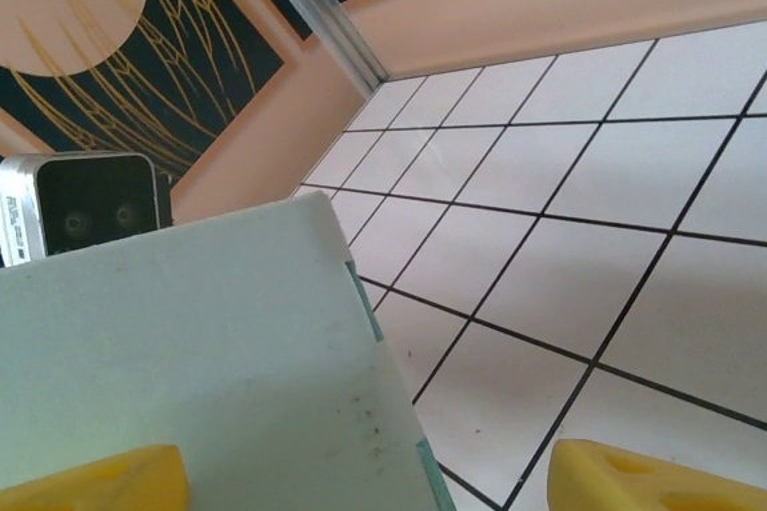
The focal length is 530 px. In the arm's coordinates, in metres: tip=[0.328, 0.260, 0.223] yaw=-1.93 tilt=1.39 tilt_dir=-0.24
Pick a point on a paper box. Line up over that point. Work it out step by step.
Paper box: at (179, 391)
Where the gripper would land: (414, 509)
Gap right in the image ≈ -0.026 m
Gap up in the image ≈ 0.015 m
Image right, in the arm's axes = (cos(yaw), sin(yaw)) = (cos(-1.93), sin(-1.93)) = (-0.352, -0.936)
Image up, in the arm's axes = (-sin(yaw), cos(yaw)) = (0.936, -0.352)
Move = gap right × image right + gap up × image up = -0.026 × (-0.352, -0.936) + 0.015 × (0.936, -0.352) = (0.023, 0.019) m
Goal = tip + move = (0.328, 0.260) + (0.023, 0.019) = (0.351, 0.279) m
Distance to move = √(0.023² + 0.019²) = 0.030 m
Lined up before moving (within 0.02 m)? 0.030 ≥ 0.02, so no
